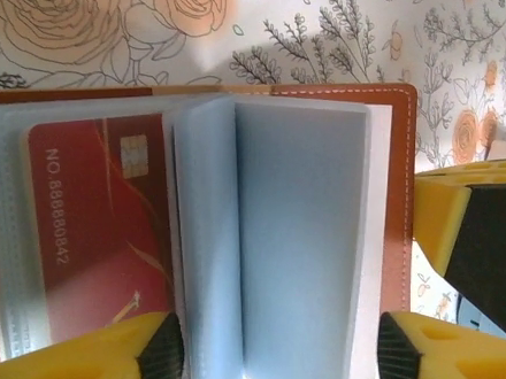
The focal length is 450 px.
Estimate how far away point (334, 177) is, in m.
0.10
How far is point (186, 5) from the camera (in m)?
0.14
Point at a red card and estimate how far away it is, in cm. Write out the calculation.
Position in the image: (98, 170)
Edges: (38, 234), (168, 219)
Span in pixels = √((168 − 38)² + (234 − 219)²) = 131 px
Physical span ≈ 2.8 cm
Distance = focal length × physical span / span in pixels = 450 × 2.8 / 131 = 9.6 cm
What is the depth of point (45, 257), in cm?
9.3
